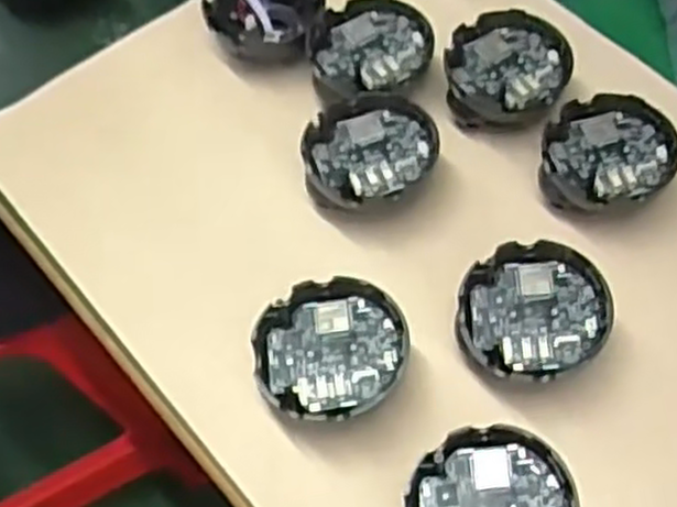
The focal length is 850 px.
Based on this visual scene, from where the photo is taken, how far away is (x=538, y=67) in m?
0.472

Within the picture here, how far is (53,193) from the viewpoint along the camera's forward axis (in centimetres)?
51.3

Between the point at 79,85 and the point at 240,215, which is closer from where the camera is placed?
the point at 240,215

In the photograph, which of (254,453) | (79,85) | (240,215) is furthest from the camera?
(79,85)

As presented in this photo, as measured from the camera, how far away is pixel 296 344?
1.332 feet

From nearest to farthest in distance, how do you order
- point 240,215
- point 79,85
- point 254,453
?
point 254,453 → point 240,215 → point 79,85

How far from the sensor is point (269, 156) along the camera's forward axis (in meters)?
0.503

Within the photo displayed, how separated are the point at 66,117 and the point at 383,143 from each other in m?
0.201

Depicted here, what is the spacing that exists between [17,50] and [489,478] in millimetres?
435

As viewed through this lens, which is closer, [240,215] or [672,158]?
[672,158]

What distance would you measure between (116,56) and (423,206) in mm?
222

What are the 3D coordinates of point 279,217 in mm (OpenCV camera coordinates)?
(-29, -19, 483)

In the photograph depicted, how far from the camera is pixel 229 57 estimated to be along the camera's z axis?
1.760 ft

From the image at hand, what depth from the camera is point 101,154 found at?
20.65 inches

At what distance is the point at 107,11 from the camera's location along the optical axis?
624mm

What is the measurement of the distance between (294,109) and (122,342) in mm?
165

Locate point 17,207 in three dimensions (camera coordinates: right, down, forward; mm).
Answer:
(-173, -24, 509)

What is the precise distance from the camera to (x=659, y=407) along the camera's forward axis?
0.391 meters

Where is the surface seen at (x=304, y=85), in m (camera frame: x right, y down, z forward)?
(-0.016, -0.099, 0.516)

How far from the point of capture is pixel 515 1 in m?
0.539

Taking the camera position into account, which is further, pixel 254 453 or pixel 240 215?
pixel 240 215

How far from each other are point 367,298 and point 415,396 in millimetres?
53

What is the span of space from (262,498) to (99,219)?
19.3cm
